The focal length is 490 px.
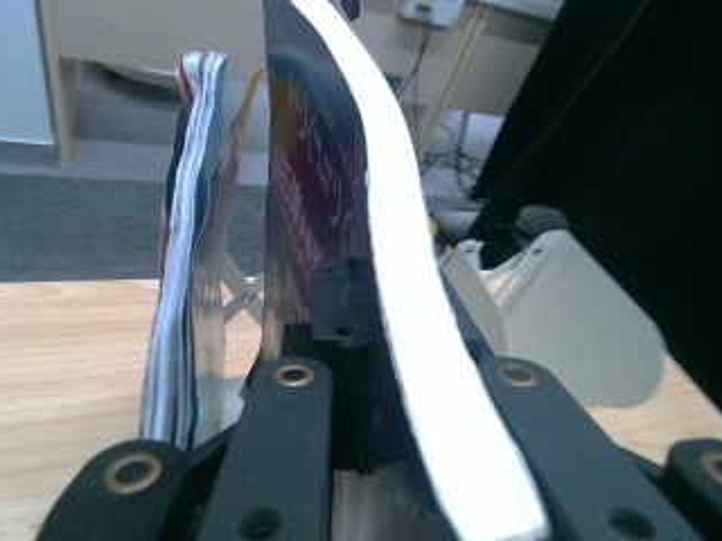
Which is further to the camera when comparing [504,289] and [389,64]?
[389,64]

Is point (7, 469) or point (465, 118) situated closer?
point (7, 469)

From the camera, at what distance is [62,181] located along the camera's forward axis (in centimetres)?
135.4

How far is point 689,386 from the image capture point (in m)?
0.60

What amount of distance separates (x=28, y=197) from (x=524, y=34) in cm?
156.4

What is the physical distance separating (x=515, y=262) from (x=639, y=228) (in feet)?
3.82

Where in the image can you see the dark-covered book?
(323, 213)

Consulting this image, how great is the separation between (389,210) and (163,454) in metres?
0.05

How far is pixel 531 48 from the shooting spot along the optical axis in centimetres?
163.2

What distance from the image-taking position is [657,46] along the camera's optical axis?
1.32 m

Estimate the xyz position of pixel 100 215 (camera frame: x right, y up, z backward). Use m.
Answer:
(-0.729, 0.155, -1.311)

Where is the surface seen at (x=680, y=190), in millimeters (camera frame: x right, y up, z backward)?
(810, 205, -1306)

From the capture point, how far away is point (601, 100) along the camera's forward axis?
4.601ft

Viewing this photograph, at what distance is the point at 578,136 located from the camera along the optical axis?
4.845 feet

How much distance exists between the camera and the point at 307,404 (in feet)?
0.22

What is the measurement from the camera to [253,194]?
1589mm

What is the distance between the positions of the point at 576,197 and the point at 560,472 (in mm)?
1698

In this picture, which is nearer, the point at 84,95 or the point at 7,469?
the point at 7,469
